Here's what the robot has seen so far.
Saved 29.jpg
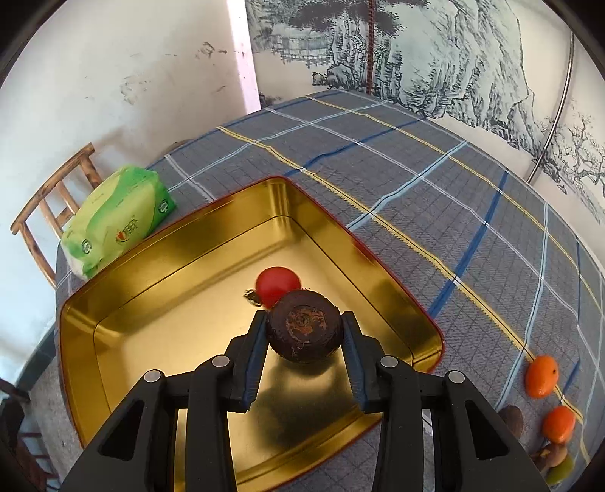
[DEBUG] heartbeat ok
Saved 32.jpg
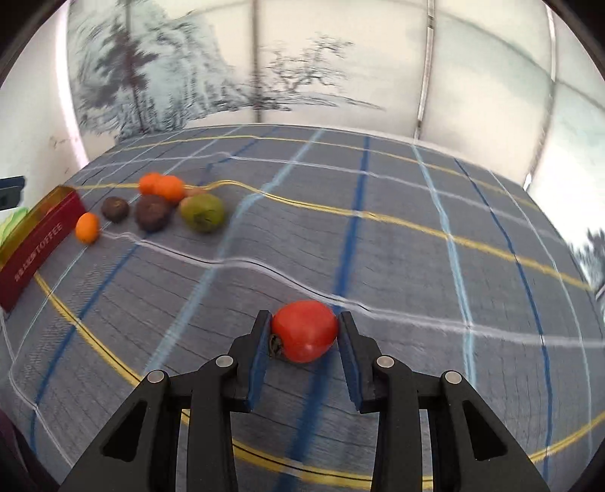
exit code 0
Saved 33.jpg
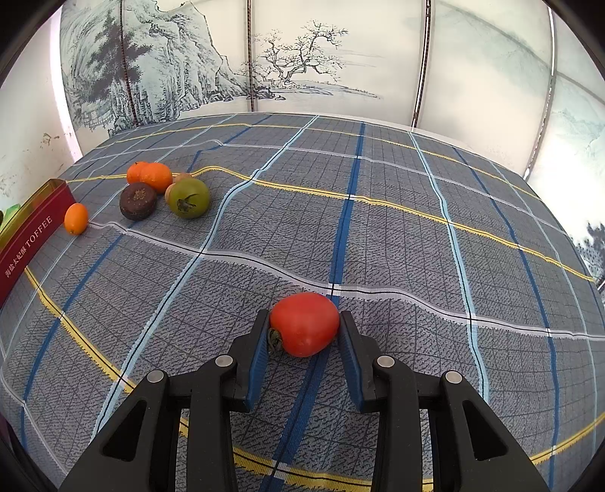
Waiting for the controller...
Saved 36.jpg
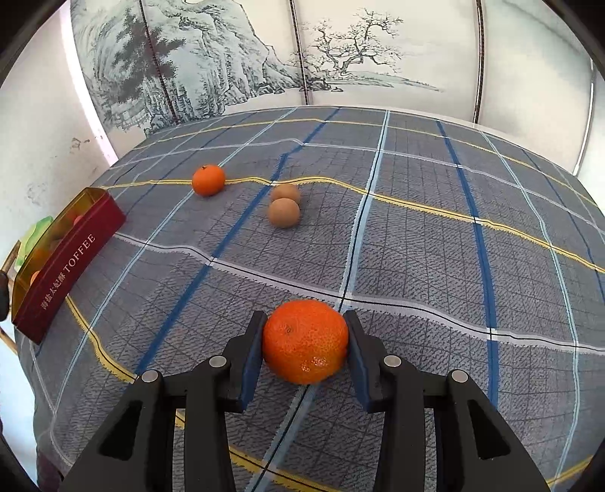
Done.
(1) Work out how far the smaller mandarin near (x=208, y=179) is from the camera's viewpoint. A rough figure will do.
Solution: 9 inches
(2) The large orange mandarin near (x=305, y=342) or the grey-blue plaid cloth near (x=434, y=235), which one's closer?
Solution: The large orange mandarin
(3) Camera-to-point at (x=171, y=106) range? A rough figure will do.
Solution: 25 inches
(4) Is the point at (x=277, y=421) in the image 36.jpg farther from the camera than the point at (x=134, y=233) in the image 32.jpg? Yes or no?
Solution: No
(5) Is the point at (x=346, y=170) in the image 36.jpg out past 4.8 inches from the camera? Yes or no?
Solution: Yes
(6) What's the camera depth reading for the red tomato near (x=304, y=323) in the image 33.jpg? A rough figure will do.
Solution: 4 inches
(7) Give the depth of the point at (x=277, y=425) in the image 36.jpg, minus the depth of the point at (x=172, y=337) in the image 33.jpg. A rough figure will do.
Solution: -1 inch
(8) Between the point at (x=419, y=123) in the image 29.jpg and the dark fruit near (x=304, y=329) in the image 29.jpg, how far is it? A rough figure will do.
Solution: 18 inches
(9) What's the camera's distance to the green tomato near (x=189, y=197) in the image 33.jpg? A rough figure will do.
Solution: 7 inches
